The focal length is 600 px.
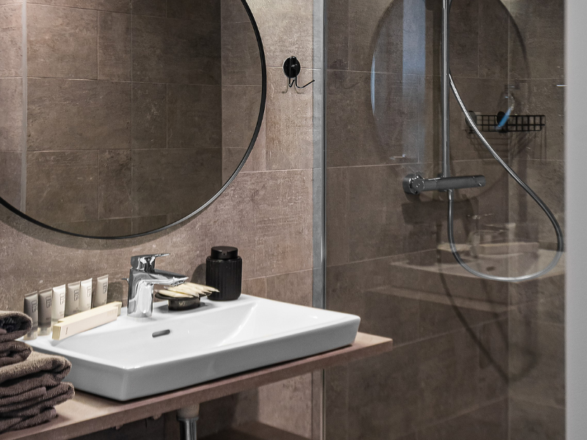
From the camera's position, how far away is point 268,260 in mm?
1970

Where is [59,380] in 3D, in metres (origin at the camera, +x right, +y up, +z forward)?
(-0.40, -0.27, 1.03)

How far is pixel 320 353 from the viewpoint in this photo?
4.65ft

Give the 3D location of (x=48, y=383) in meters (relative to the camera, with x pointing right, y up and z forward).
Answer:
(-0.41, -0.27, 1.00)

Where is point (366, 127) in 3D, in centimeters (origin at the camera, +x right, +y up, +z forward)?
(23, 30, 194)

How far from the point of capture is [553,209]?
1441mm

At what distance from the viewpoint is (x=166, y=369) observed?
3.66 ft

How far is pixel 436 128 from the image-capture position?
1711 mm

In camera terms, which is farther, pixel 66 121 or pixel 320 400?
pixel 320 400

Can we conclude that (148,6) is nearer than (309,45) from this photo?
Yes

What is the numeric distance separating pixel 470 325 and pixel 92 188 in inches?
41.9

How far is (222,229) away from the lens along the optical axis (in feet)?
6.02

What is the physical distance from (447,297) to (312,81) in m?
0.85

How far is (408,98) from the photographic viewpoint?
1.80m

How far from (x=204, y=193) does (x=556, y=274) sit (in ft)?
3.17

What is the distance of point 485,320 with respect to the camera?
1.62 meters

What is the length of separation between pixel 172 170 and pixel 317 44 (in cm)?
72

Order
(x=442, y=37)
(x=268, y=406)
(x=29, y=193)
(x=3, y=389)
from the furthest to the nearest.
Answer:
(x=268, y=406) > (x=442, y=37) > (x=29, y=193) > (x=3, y=389)

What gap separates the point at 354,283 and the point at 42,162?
1.06 meters

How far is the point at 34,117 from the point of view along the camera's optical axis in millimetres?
1396

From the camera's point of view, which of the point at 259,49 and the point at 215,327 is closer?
the point at 215,327

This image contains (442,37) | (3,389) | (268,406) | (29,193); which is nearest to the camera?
(3,389)

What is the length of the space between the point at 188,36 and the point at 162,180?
411mm
